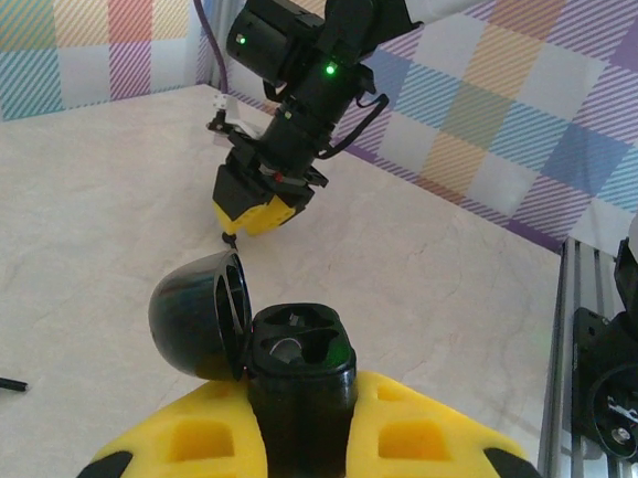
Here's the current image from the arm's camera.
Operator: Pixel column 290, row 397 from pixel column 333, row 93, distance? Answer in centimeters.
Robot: About 35.1 cm
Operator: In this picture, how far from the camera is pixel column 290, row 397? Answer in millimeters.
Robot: About 71 mm
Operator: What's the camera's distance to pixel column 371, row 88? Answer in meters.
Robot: About 0.394 m
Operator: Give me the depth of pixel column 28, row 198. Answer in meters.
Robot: About 0.440 m
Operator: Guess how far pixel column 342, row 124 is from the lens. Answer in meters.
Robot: About 0.834 m
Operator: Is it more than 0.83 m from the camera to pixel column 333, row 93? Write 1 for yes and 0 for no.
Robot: 0
